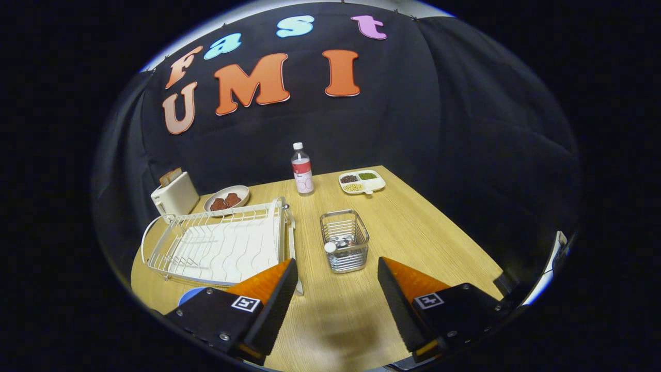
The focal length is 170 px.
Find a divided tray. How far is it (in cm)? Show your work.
Position in the image: (362, 182)
Edges: (341, 186), (383, 180)
Size in the image = √((383 − 341)² + (186 − 180)²) = 42 px
Real size ≈ 15.0 cm
Distance = focal length × real size / size in the image = 170 × 15.0 / 42 = 60.7 cm
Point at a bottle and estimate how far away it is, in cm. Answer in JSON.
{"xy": [303, 171], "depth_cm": 51.5}
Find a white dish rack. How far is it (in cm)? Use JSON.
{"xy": [217, 242], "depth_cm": 34.7}
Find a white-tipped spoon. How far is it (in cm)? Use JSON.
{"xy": [330, 247], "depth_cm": 25.1}
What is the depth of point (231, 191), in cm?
60.5
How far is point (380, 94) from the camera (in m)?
0.629
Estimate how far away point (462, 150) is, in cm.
60.3
